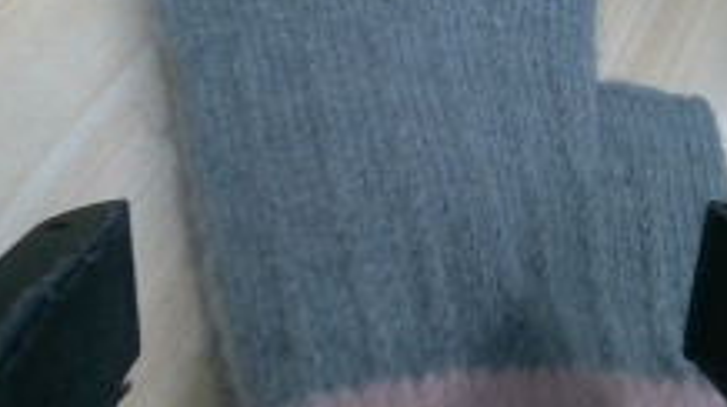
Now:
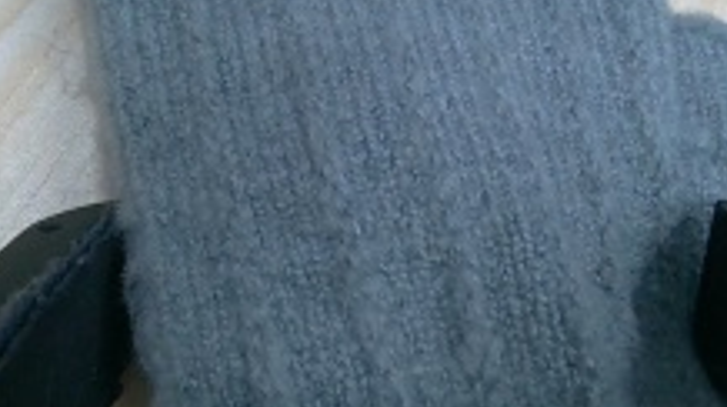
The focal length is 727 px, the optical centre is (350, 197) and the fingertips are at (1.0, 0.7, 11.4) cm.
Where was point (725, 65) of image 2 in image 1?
[639, 116]
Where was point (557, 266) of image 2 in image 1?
[497, 250]
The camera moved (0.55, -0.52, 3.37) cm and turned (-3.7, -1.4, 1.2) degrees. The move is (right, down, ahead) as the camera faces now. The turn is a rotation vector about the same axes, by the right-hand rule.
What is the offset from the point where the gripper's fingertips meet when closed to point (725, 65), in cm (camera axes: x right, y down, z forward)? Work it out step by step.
In image 1: (639, 116)
Lens distortion: small
With the camera's turn undone = (639, 116) rotated by (3.7, 1.4, -1.2) degrees = (660, 61)
Shift in x = 660 - 725 = -65 px
Pixels from centre = 660 - 350 = 310 px
Depth = (focal length * move right - pixels from centre * move ahead) / shift = (727 * 0.55 - 310 * 3.37) / (-65) = (399.85 - 1044.7) / (-65) = -644.85 / (-65) = 9.9 cm
Right of the camera = (x - centre x) * depth / focal length = (725 - 350) * 9.9 / 727 = 5.1 cm
Down from the camera = (y - centre y) * depth / focal length = (65 - 197) * 9.9 / 727 = -1.8 cm
From the fingertips = (right, down, depth) - fingertips = (5.1, -1.8, 9.9) - (1.0, 0.7, 11.4) = (4.1, -2.5, -1.5) cm
Between the fingers? no
